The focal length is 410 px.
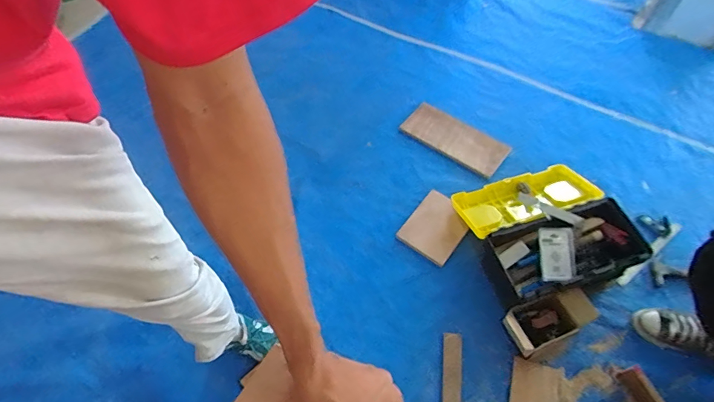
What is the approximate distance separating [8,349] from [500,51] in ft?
7.179

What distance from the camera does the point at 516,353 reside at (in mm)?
1149

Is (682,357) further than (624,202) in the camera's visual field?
No

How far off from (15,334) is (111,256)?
1026 mm

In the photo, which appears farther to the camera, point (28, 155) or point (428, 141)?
point (428, 141)

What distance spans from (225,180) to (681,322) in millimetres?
1409

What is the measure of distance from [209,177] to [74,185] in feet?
0.662

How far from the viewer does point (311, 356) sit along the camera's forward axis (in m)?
0.357

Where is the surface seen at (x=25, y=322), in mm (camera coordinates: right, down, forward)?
(-957, 350, 1195)

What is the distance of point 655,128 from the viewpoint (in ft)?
5.798

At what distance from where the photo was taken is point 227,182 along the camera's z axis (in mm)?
307

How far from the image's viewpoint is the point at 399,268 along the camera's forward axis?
4.236 feet

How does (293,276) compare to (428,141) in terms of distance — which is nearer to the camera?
(293,276)

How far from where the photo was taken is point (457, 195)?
54.32 inches

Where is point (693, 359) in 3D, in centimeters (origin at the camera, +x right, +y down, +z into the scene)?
(92.9, 43.8, 114.5)

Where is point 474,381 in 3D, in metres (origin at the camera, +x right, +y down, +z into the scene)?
(0.320, 0.489, 1.125)

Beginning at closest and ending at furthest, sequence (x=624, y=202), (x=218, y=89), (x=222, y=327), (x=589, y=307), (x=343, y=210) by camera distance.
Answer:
1. (x=218, y=89)
2. (x=222, y=327)
3. (x=589, y=307)
4. (x=343, y=210)
5. (x=624, y=202)

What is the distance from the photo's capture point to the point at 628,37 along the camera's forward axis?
2.080 m

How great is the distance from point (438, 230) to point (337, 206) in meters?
0.357

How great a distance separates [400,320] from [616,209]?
722mm

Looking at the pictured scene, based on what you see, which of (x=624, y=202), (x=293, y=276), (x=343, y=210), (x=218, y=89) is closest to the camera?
(x=218, y=89)

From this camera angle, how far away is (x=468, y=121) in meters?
1.695

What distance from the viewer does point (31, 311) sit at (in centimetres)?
121.5
